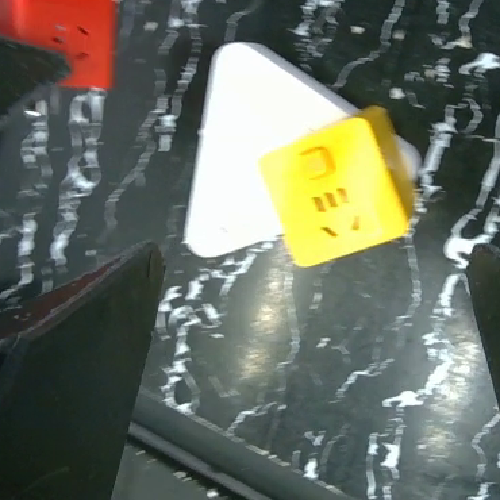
Input: Viewing the camera frame through a mirror by mistake, on which side of the gripper would the red plug cube at (39, 7) seem to be, left or right?
Output: right
Input: If this photo were flipped vertically, top to bottom, would the red plug cube at (39, 7) be on the left or right side of the white triangular power strip?
Output: left
Input: To drop the yellow cube at (339, 187) out of the shot soonest, which way should the camera pan, left or right?
Output: left
